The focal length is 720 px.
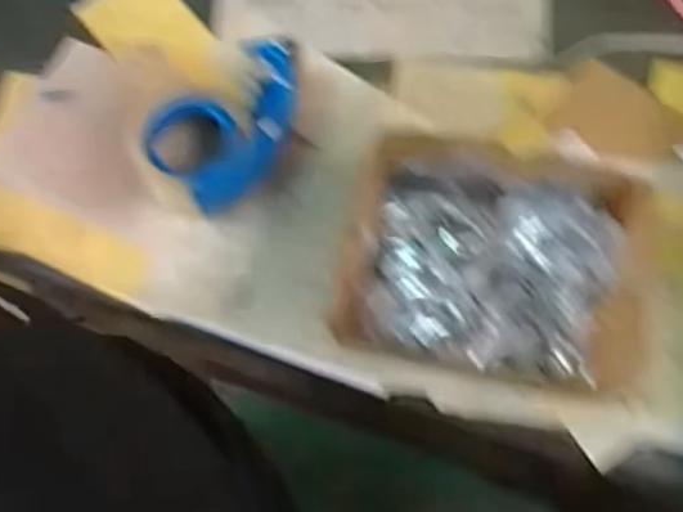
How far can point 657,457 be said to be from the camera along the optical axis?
52.6 centimetres

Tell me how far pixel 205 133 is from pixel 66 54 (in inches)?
5.72

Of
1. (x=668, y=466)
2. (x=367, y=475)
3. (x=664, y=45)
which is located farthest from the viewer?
(x=367, y=475)

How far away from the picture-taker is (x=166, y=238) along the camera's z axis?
0.59 metres

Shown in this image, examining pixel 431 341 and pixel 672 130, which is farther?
pixel 672 130

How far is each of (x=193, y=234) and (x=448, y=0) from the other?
1.018 feet

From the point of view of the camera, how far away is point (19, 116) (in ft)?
2.07

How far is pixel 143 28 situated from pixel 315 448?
0.71 meters

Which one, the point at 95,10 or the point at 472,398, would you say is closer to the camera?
the point at 472,398

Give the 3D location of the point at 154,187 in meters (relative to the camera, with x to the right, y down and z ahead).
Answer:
(-0.155, -0.057, 0.603)

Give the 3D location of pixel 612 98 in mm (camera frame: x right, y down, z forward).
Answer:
(236, -137, 619)

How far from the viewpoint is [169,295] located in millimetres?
572

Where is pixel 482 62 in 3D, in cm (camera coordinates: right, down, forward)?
(12.5, -17.1, 63.2)

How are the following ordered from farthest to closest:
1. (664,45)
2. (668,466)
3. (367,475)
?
1. (367,475)
2. (664,45)
3. (668,466)

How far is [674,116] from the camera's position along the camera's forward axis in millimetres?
615

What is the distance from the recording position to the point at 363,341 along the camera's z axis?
1.805 ft

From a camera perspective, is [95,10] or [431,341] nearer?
[431,341]

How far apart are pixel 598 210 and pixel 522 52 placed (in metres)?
0.17

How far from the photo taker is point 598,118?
2.082 feet

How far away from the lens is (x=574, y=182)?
20.82 inches

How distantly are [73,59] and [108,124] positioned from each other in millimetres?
74

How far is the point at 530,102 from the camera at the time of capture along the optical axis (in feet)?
2.02

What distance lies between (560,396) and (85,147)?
17.39 inches
